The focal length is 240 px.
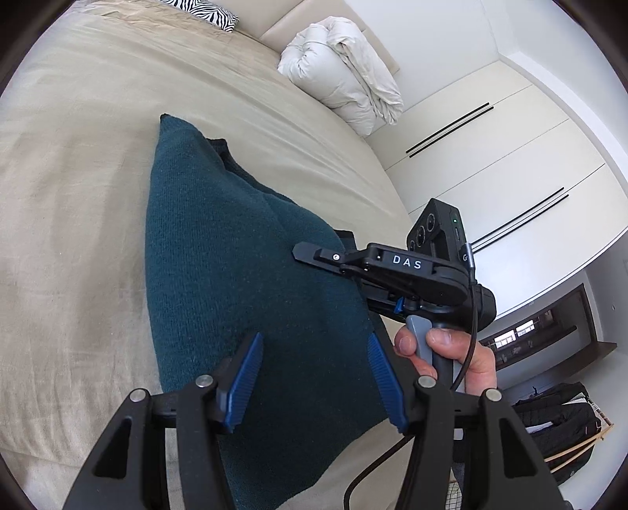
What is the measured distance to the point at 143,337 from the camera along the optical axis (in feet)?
0.393

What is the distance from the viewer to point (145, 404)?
0.184ft

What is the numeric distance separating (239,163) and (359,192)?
1.270 feet

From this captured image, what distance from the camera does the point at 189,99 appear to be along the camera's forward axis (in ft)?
0.817

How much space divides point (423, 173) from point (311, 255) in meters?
1.887

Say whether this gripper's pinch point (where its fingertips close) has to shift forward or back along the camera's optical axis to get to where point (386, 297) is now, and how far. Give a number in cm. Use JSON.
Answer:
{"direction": "forward", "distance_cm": 9.7}

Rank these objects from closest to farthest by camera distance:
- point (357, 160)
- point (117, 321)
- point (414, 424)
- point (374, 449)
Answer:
point (414, 424) → point (117, 321) → point (374, 449) → point (357, 160)

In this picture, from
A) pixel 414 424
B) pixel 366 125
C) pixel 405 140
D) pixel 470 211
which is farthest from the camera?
pixel 405 140

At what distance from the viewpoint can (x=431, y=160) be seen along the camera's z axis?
1641mm

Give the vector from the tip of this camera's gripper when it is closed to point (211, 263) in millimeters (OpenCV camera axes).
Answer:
(-60, -39, 2)

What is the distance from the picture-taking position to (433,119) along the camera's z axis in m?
1.619

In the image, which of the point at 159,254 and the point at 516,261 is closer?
the point at 159,254

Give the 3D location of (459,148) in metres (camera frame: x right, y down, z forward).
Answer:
(1.165, -0.988, 1.480)

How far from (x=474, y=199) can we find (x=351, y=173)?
4.348 feet

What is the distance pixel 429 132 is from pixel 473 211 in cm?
82.4

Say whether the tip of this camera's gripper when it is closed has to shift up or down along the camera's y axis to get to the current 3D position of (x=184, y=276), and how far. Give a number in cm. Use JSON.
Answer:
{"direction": "up", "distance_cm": 3.2}

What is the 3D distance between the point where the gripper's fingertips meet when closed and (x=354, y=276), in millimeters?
105

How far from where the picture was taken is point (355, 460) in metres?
0.191

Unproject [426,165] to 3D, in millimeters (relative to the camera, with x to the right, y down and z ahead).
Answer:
(916, -864, 1668)

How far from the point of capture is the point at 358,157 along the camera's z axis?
0.815 m

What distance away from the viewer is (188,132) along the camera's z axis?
0.175 m

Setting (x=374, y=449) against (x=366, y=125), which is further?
(x=366, y=125)

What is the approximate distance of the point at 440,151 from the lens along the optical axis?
5.222ft

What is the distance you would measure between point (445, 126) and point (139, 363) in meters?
2.300

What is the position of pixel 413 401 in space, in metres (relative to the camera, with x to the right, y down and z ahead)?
(0.033, 0.044, 0.067)

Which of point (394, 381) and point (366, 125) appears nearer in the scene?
point (394, 381)

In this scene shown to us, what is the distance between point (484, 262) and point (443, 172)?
76.1cm
